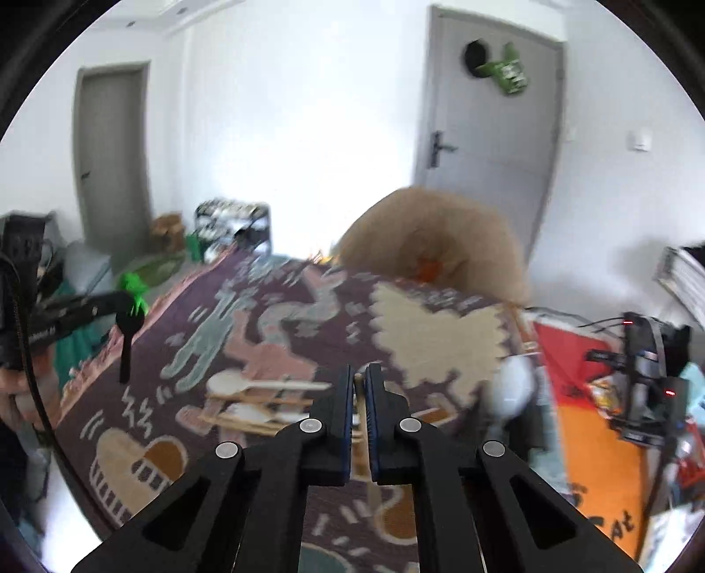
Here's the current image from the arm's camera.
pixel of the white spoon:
(x=247, y=384)
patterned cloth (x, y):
(x=441, y=335)
